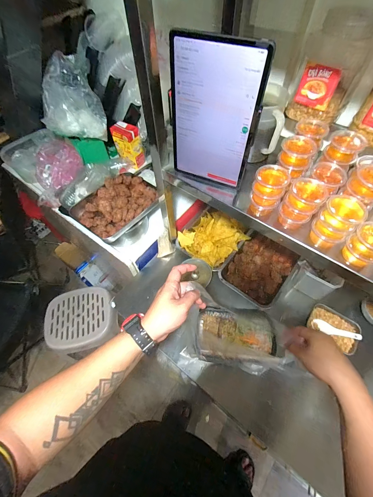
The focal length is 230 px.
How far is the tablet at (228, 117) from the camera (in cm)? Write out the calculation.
Edge pixels: (222, 35), (222, 185)
Real span ≈ 28.4 cm
Apparent span = 185 - 35 = 150 px
Distance from the camera = focal length × real span / apparent span = 230 × 28.4 / 150 = 43.5 cm
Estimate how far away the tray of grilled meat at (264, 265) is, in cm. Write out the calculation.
Edge pixels: (277, 243), (244, 295)
Real span ≈ 21.8 cm
Apparent span = √((277 - 244)² + (295 - 243)²) = 62 px
Distance from the camera = focal length × real span / apparent span = 230 × 21.8 / 62 = 80.9 cm
